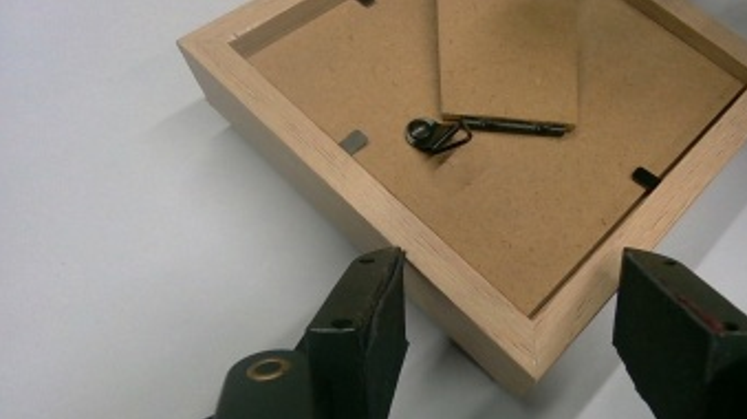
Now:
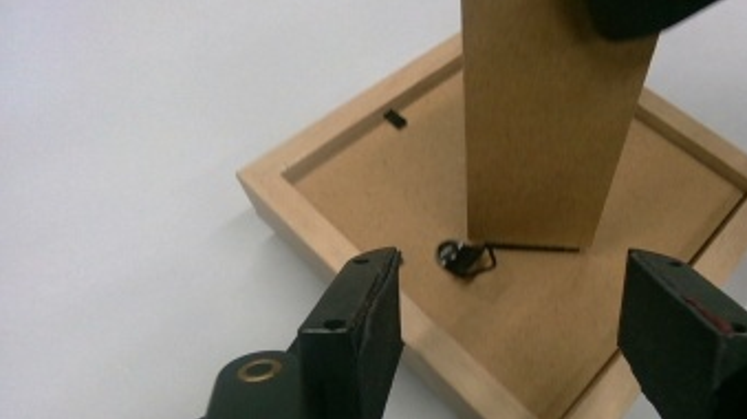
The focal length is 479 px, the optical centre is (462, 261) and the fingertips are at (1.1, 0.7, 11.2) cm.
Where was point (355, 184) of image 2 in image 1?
[318, 58]
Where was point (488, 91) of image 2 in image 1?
out of view
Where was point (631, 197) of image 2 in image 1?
[622, 83]
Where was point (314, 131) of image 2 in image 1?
out of view
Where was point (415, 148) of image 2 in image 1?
[384, 25]
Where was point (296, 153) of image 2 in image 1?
[247, 22]
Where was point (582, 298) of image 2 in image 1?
[566, 183]
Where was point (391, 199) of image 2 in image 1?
[356, 76]
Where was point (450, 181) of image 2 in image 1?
[422, 60]
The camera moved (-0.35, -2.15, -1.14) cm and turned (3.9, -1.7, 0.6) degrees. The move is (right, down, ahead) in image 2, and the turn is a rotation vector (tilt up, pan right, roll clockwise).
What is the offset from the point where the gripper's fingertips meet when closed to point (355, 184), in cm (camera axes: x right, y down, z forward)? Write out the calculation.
Same point in image 1: (318, 58)
Lens distortion: small
Corrected for the turn = (318, 58) rotated by (-3.9, 1.7, -0.6) degrees = (335, 98)
Disparity in y = 98 − 184 = -86 px
Pixels from centre = 98 − 261 = -163 px
Depth = (focal length × move down − pixels from centre × move ahead) / disparity = (479 × (-2.15) − (-163) × (-1.14)) / (-86) = (-1029.85 − 185.82) / (-86) = -1215.67 / (-86) = 14.1 cm
Right of the camera = (x − centre x) × depth / focal length = (355 − 462) × 14.1 / 479 = -3.1 cm
Down from the camera = (y − centre y) × depth / focal length = (184 − 261) × 14.1 / 479 = -2.3 cm
From the fingertips = (right, down, depth) − fingertips = (-3.1, -2.3, 14.1) − (1.1, 0.7, 11.2) = (-4.2, -3.0, 2.9) cm
Between the fingers? no
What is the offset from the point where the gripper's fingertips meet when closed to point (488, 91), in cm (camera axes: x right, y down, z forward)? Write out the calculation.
Same point in image 1: out of view, so can't triangulate
Depth by eye ≈ 10.3 cm
Right of the camera = (x − centre x) × depth / focal length = (488 − 462) × 10.3 / 479 = 0.6 cm
Down from the camera = (y − centre y) × depth / focal length = (91 − 261) × 10.3 / 479 = -3.7 cm
From the fingertips = (right, down, depth) − fingertips = (0.6, -3.7, 10.3) − (1.1, 0.7, 11.2) = (-0.5, -4.4, -0.9) cm
Between the fingers? no
